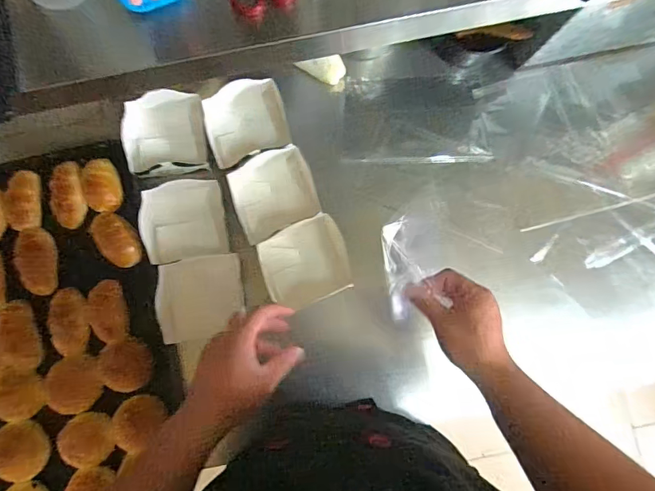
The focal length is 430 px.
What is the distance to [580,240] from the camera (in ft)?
2.430

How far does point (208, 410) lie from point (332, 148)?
1.557 feet

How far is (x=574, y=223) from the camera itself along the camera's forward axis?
2.433 ft

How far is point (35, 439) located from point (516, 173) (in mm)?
868

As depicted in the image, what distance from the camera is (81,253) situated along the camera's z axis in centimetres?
66.4

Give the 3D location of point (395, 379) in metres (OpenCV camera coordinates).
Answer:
(0.109, 0.221, 0.725)

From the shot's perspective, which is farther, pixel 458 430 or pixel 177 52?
pixel 458 430

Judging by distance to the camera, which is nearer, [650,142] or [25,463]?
[25,463]

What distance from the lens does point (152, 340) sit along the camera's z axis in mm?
650

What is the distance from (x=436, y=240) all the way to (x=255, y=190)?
0.292 metres

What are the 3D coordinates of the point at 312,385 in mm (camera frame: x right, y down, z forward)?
(-26, 224, 692)

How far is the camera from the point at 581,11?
626mm

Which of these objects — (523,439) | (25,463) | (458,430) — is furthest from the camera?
(458,430)

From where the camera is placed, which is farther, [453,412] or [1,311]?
[453,412]

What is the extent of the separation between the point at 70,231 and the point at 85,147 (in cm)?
14.3

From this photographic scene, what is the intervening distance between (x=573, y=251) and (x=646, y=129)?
0.846 feet

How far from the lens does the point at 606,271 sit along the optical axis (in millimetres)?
733

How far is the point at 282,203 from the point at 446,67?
1.227ft

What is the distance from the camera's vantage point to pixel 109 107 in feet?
2.313

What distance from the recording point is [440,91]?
756mm

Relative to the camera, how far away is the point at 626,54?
0.779 meters

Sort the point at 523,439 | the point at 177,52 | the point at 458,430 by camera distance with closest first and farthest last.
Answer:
the point at 523,439 → the point at 177,52 → the point at 458,430

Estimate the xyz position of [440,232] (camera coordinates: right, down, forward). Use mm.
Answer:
(170, -20, 672)
